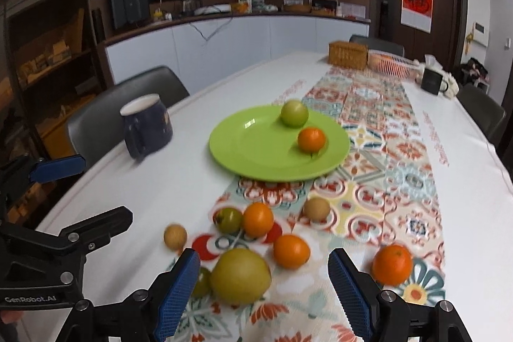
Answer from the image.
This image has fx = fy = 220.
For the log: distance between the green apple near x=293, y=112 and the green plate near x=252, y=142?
88 millimetres
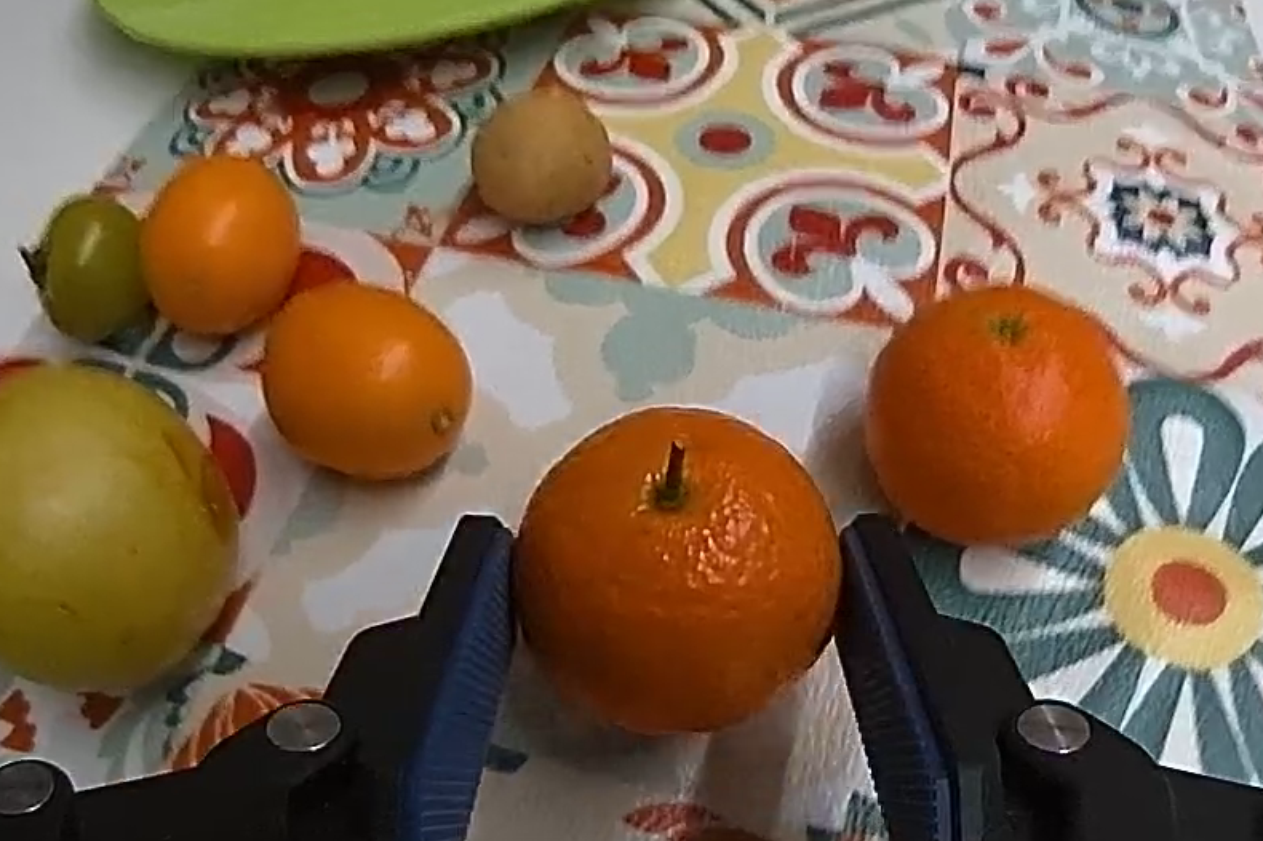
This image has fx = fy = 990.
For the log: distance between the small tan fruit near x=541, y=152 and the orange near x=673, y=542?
102 millimetres
